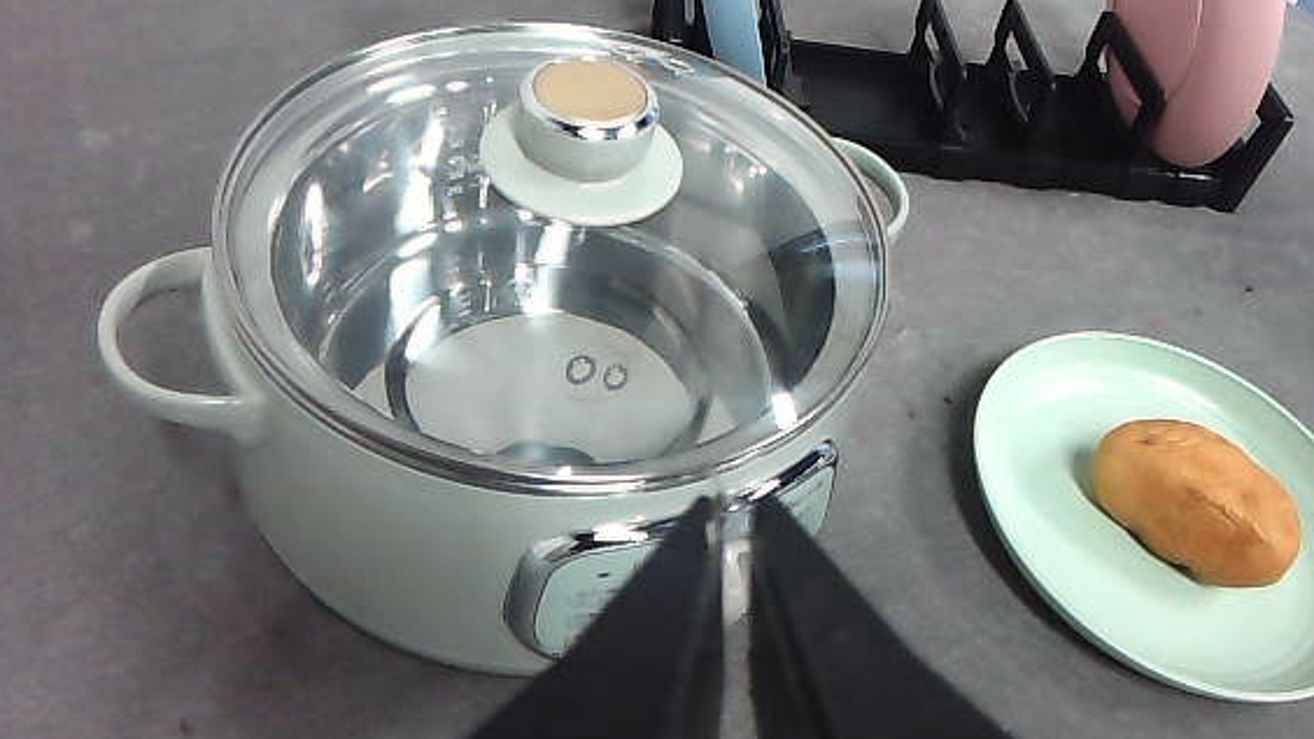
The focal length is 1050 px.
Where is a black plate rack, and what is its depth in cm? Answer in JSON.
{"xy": [1007, 120], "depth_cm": 75.2}
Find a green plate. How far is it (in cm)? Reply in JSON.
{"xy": [1287, 642], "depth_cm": 48.3}
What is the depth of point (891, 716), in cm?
6.8
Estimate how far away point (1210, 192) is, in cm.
72.3
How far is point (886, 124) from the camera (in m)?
0.723
